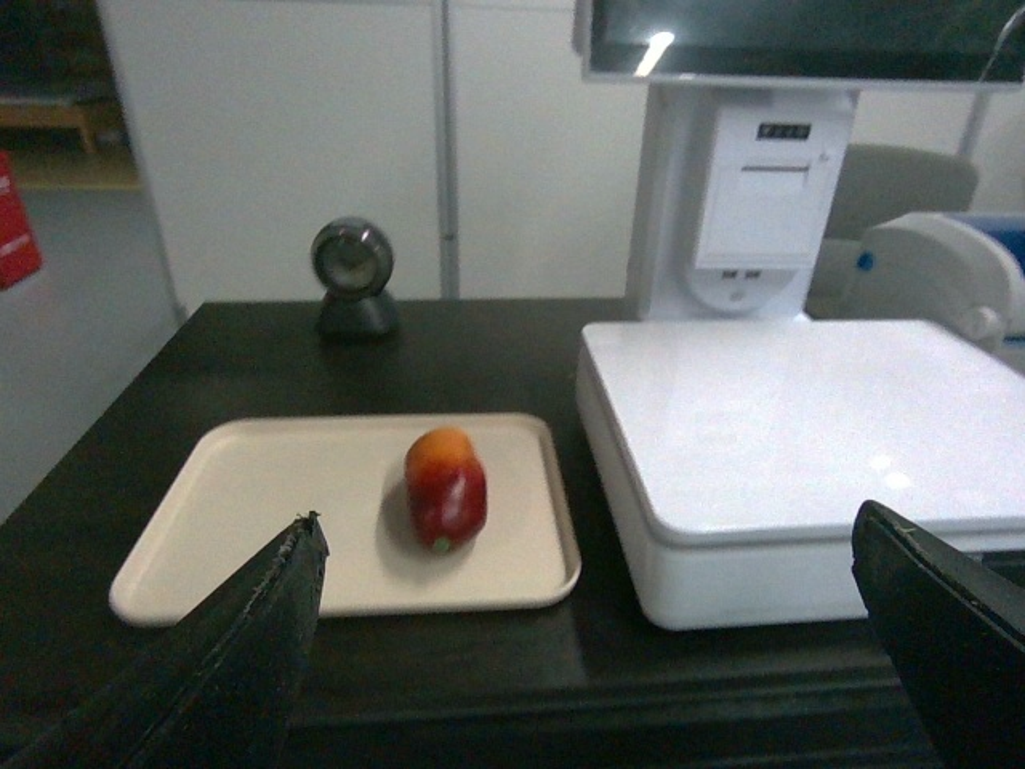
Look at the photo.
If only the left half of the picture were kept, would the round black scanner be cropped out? no
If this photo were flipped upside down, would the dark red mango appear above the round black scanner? yes
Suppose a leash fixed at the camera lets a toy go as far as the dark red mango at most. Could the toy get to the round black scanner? no
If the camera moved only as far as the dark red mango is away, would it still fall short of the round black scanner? yes
